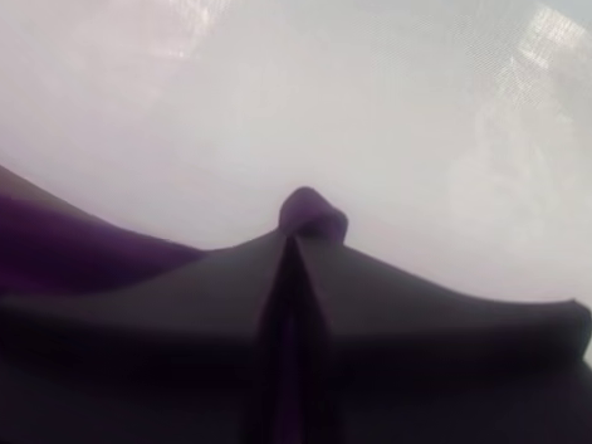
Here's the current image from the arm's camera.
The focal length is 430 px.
How far into the scene is the spot at pixel 445,8, counting from the camera in inches? No need to be exact. Number only.
Answer:
8
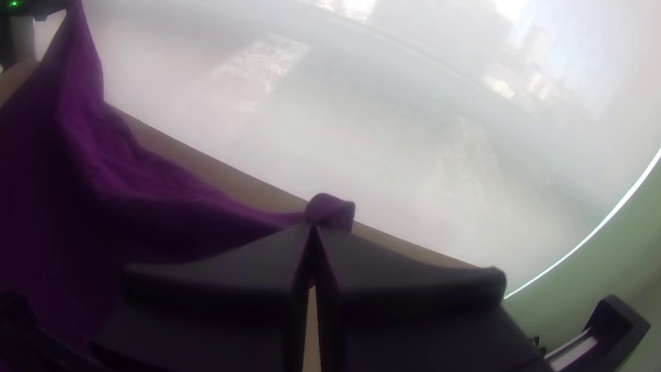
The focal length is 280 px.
How far into the scene is the spot at pixel 389,132, counting from the camera in inches? No need to be exact. Number only.
Answer:
16
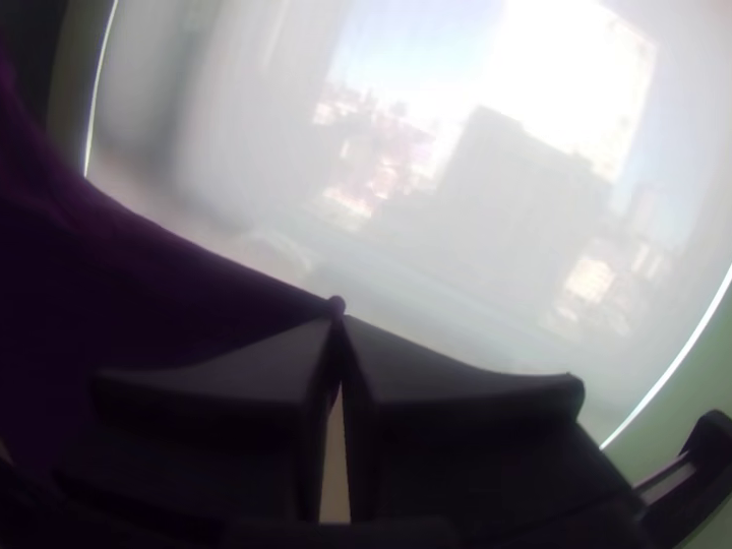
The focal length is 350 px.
How far into the scene is the spot at pixel 629,140, counting from the camera in inches? No need to be exact. Number only.
Answer:
18
